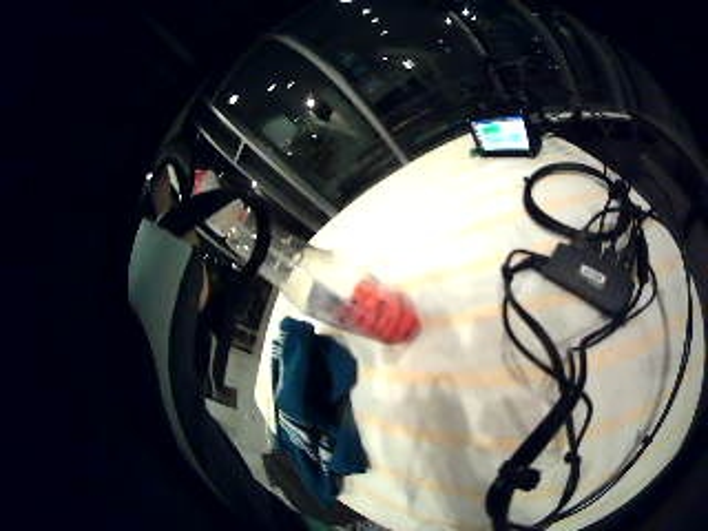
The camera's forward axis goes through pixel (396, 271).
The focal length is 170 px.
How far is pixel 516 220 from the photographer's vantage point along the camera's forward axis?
0.190 metres

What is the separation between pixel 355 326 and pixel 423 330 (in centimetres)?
8.8

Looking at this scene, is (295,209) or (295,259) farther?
(295,209)

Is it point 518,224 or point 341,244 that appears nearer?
point 518,224

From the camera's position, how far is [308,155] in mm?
1234

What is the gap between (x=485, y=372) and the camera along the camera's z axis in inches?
5.28

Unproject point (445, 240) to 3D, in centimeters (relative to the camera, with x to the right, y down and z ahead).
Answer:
(7.8, -4.9, 25.4)

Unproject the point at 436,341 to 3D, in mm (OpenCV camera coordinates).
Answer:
(47, 82, 183)

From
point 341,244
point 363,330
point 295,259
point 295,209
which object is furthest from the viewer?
point 295,209

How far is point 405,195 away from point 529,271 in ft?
1.168

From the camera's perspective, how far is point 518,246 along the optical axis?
17.3cm

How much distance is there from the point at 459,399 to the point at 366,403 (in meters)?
0.130

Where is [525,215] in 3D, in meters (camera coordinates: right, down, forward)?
(0.176, -0.076, 0.184)

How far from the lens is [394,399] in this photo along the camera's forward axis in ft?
0.565

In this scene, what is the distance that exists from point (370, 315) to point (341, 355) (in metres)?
0.131

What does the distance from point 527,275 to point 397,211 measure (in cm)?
32.6

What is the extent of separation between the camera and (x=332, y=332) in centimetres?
30.8

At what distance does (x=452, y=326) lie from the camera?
0.181 metres

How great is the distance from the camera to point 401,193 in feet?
1.451

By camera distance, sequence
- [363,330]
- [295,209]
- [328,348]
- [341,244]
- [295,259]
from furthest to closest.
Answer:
1. [295,209]
2. [341,244]
3. [328,348]
4. [363,330]
5. [295,259]

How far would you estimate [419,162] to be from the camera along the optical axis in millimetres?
512

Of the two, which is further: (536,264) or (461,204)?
(461,204)

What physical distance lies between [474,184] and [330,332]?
0.404 m
